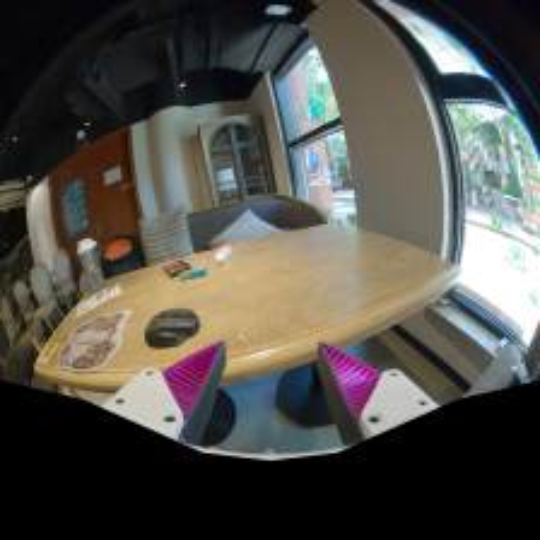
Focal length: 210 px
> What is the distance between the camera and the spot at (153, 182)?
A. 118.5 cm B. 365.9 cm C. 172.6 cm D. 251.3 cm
D.
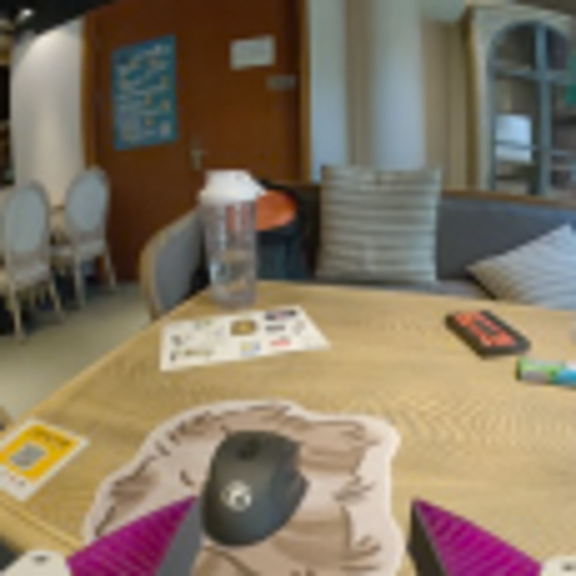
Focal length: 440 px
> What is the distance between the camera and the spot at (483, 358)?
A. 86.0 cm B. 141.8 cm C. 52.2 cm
C.
